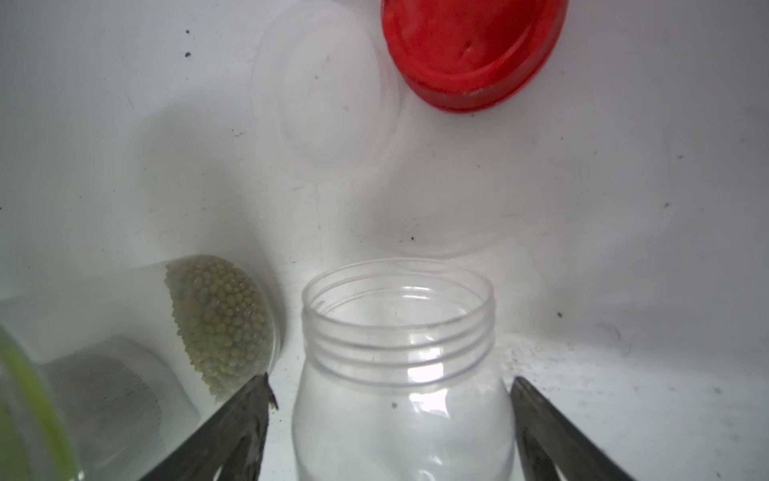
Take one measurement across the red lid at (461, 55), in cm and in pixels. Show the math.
Physical span ≈ 5.3 cm
Edges: (391, 55), (548, 55)
Span in the image = 548 - 391 = 157 px
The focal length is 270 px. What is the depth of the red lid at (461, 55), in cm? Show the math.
Distance = focal length * physical span / span in the image = 270 * 5.3 / 157 = 9.1 cm
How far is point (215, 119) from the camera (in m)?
0.152
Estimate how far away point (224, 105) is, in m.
0.148
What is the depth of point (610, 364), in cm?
10.4
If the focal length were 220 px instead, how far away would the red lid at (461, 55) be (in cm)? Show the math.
Distance = focal length * physical span / span in the image = 220 * 5.3 / 157 = 7.4 cm
